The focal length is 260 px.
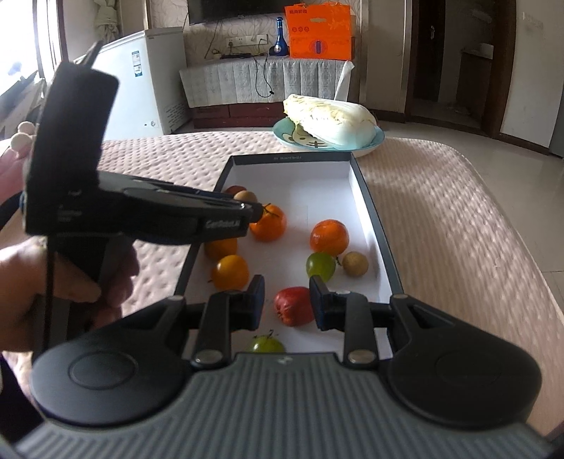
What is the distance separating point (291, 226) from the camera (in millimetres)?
301

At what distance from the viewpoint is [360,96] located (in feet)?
6.23

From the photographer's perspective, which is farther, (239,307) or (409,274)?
(409,274)

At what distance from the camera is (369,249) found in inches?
10.33

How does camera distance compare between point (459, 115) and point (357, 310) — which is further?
point (459, 115)

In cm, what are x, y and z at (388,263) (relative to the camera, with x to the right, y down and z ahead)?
(8.7, 4.0, 20.8)

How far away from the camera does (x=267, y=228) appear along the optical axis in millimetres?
265

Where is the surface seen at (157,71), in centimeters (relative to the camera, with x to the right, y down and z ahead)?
(-91.8, -102.7, 148.4)

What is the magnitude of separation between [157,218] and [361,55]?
2094 millimetres

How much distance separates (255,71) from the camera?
155.6 centimetres

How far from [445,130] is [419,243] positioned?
2268mm

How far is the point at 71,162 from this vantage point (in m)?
0.08

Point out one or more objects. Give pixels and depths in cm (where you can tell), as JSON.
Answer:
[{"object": "napa cabbage", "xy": [331, 121], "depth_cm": 40.7}, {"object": "green fruit", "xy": [319, 265], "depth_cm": 21.7}, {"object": "white fridge", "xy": [147, 81], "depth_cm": 146.2}, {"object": "blue plate", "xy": [282, 133]}, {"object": "brown fruit", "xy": [245, 196]}, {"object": "red fruit", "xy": [294, 305], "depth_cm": 18.5}]

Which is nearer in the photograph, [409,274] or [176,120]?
[409,274]

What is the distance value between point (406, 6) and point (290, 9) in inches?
36.69

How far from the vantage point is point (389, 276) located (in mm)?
203

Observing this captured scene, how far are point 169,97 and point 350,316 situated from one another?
2.09 m

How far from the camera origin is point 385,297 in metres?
0.20
